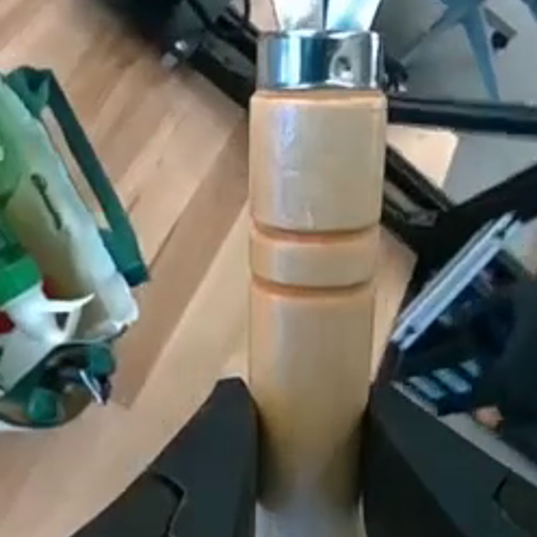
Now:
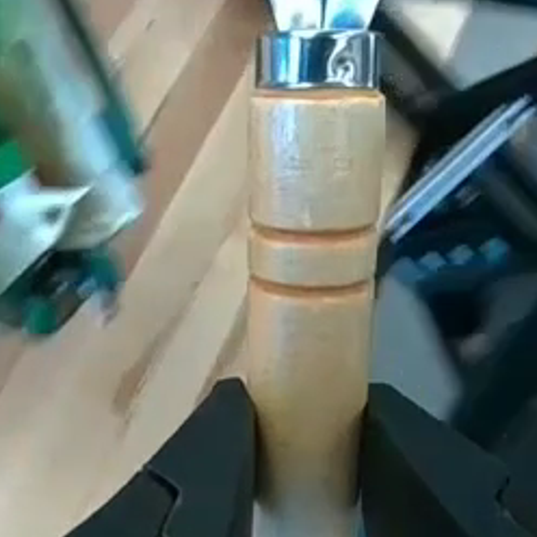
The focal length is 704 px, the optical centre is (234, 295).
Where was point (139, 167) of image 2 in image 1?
[138, 279]
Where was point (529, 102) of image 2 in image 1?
[515, 215]
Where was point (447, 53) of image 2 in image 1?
[438, 179]
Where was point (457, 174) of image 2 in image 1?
[458, 283]
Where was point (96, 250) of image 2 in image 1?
[98, 344]
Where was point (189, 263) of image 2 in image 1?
[198, 373]
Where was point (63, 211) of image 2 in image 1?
[70, 315]
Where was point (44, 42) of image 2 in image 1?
[54, 172]
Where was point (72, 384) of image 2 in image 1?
[85, 489]
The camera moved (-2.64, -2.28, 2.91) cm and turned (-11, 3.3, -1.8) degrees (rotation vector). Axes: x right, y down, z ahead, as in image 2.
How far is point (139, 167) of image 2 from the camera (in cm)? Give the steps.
Same point in image 1: (138, 279)
Lens distortion: small
Without the rotation = (138, 279) rotated by (11, -3.3, 1.8) degrees = (96, 137)
Shift in x = 96 - 139 = -43 px
Pixels from centre = 96 - 234 = -138 px
Depth = (focal length * move right - pixels from centre * move ahead) / shift = (704 * (-2.64) - (-138) * 2.91) / (-43) = (-1858.56 - (-401.58)) / (-43) = -1456.98 / (-43) = 33.9 cm
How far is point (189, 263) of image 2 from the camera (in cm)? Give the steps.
Same point in image 1: (198, 373)
Lens distortion: small
Without the rotation = (198, 373) rotated by (11, -3.3, 1.8) degrees = (157, 236)
Shift in x = 157 - 189 = -32 px
Pixels from centre = 157 - 234 = -77 px
Depth = (focal length * move right - pixels from centre * move ahead) / shift = (704 * (-2.64) - (-77) * 2.91) / (-32) = (-1858.56 - (-224.07)) / (-32) = -1634.49 / (-32) = 51.1 cm
